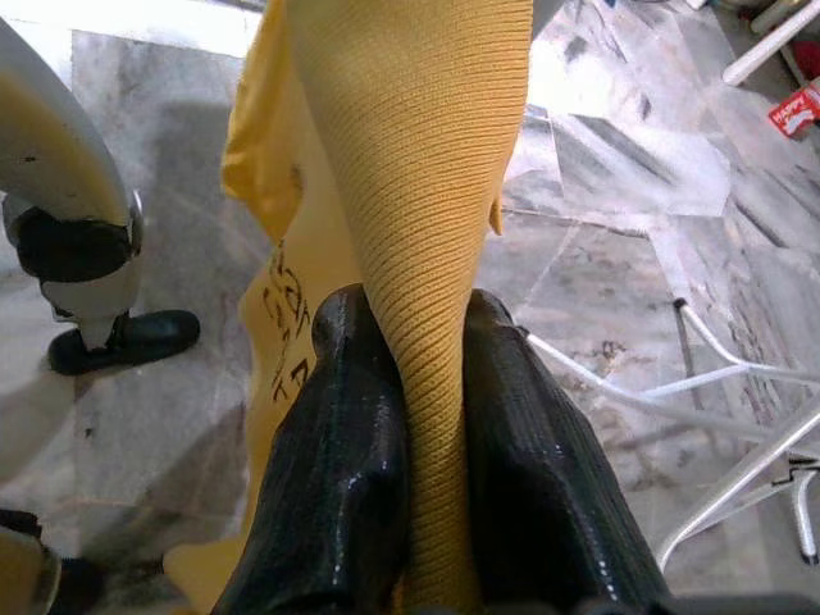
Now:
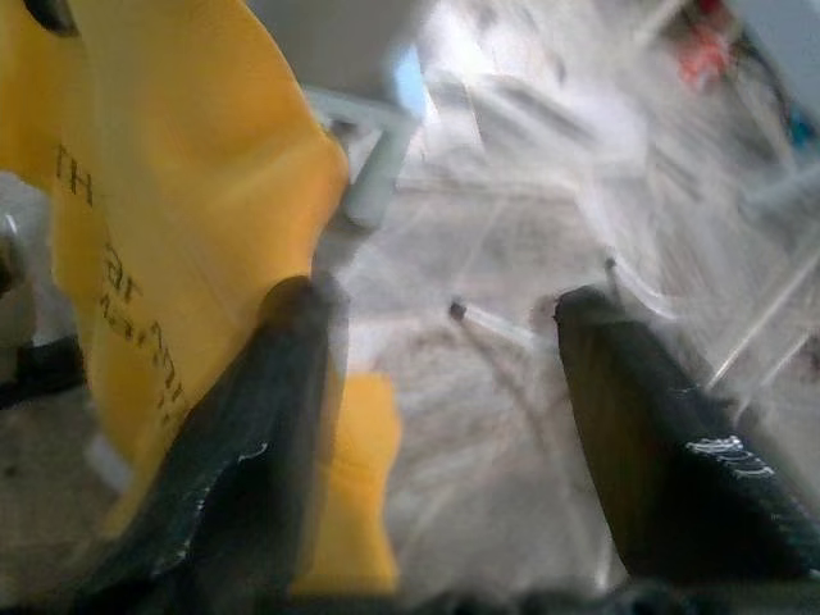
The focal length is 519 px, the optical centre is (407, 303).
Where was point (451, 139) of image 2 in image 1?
[529, 161]
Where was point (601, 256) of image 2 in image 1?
[671, 295]
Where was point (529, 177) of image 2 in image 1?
[604, 206]
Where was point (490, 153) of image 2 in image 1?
[566, 179]
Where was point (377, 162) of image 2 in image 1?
hidden
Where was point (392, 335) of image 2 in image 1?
hidden
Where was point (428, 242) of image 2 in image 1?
[497, 261]
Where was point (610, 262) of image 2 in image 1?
[680, 301]
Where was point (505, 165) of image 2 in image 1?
[580, 193]
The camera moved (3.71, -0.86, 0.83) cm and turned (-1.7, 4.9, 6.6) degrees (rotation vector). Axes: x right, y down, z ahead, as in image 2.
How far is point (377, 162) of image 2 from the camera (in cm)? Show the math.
In image 1: hidden, so can't triangulate
Depth by eye: about 86.9 cm
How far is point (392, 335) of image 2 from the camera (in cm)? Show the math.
In image 1: hidden, so can't triangulate
Depth by eye: about 91.7 cm
